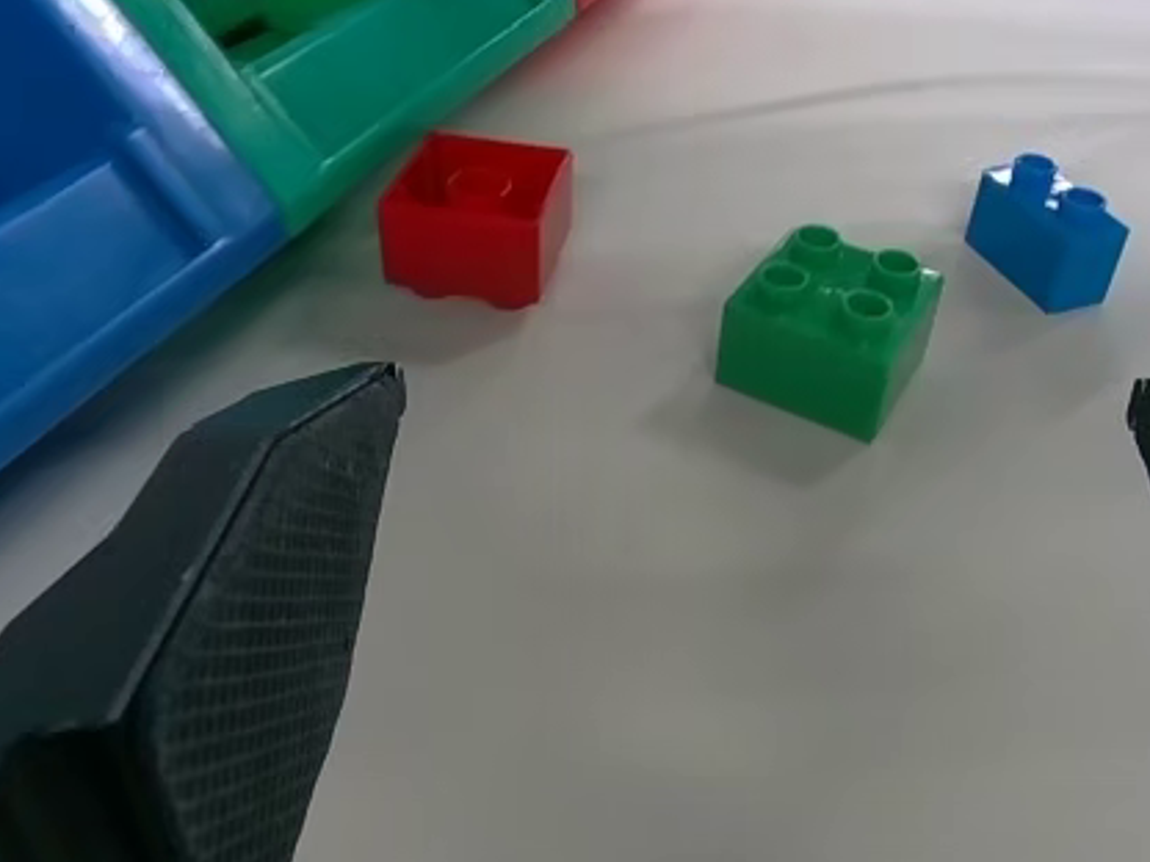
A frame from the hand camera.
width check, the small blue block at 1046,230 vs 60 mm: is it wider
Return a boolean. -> False
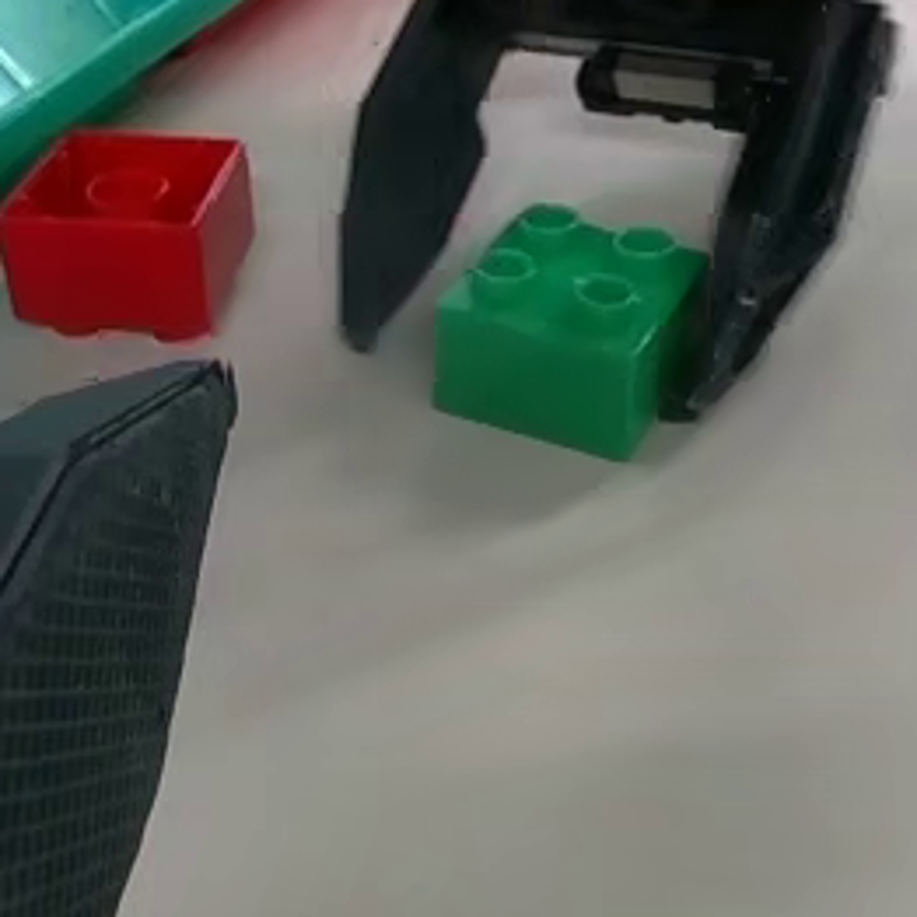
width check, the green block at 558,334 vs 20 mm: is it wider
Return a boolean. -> True
